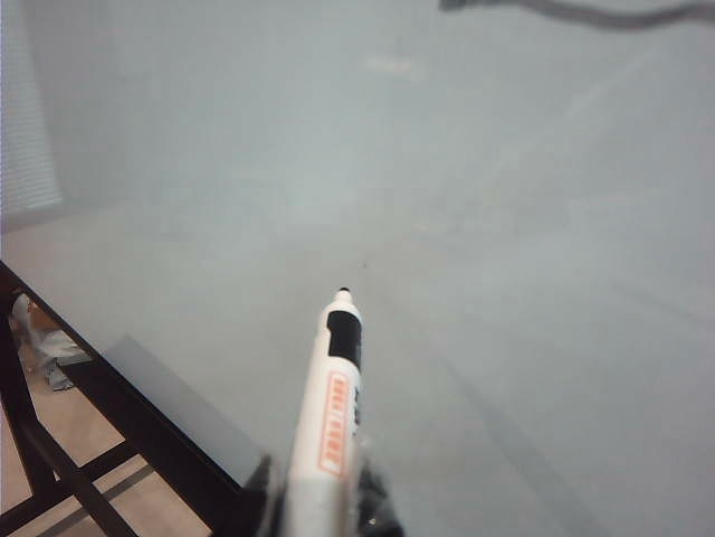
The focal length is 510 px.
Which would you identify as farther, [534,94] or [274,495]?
[534,94]

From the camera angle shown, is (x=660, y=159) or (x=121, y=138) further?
(x=121, y=138)

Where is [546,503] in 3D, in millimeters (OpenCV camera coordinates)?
(78, 101, 218)

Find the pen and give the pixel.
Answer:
(329,408)

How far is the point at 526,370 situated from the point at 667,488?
0.061 metres

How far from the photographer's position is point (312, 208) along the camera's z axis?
0.840 ft

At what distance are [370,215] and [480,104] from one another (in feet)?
0.235

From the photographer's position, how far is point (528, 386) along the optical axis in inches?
8.05

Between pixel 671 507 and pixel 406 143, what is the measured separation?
167mm

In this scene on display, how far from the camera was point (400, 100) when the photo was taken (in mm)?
204

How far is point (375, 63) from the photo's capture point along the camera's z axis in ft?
0.680

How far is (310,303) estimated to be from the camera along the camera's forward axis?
28.2cm

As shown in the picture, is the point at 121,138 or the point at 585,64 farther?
the point at 121,138

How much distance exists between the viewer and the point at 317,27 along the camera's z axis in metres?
0.222

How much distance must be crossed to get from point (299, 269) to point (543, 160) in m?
0.147

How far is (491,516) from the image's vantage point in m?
0.242

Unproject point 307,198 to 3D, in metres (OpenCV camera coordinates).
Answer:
(-0.028, -0.035, 0.257)

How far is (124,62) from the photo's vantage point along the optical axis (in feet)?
1.076
